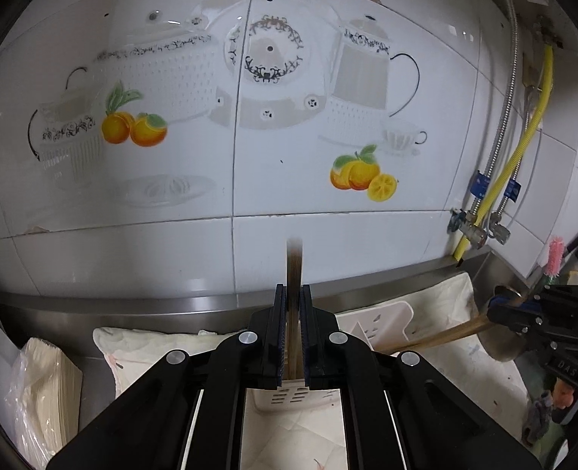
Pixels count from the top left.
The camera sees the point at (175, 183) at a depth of 194 mm.
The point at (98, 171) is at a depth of 158 mm.
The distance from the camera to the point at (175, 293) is 262 mm.
